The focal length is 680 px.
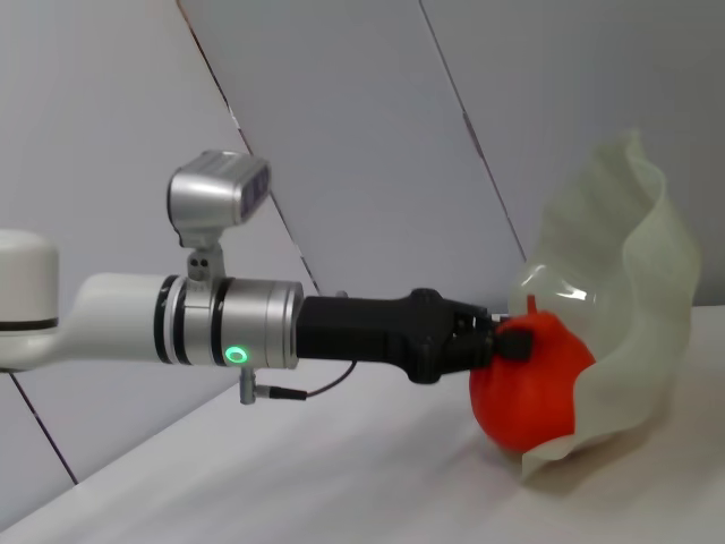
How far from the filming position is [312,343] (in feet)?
1.43

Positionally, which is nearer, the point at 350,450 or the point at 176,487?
the point at 350,450

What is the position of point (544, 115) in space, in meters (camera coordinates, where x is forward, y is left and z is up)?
(0.601, -0.152, 0.138)

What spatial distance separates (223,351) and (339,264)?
51.4 cm

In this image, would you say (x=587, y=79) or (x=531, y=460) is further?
(x=587, y=79)

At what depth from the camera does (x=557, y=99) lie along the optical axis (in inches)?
23.01

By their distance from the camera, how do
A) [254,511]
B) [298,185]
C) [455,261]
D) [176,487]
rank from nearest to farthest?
1. [254,511]
2. [176,487]
3. [455,261]
4. [298,185]

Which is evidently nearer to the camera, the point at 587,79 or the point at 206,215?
the point at 206,215

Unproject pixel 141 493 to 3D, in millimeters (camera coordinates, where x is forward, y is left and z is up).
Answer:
(696, 230, -221)

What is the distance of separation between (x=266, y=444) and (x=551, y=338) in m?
0.35

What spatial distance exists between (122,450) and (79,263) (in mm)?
234

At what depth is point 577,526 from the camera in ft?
1.20

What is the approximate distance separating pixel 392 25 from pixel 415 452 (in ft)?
1.35

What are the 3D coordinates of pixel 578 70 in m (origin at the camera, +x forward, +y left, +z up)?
(0.559, -0.168, 0.164)

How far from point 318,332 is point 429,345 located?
0.233 ft

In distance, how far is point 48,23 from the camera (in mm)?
815

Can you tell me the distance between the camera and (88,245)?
32.63 inches

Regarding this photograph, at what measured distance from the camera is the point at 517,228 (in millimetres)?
683

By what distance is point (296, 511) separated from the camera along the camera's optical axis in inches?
20.26

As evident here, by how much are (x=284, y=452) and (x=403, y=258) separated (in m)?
0.30

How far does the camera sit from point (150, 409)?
0.87 m

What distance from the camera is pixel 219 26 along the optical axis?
35.23 inches

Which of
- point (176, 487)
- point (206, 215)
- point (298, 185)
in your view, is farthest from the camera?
point (298, 185)
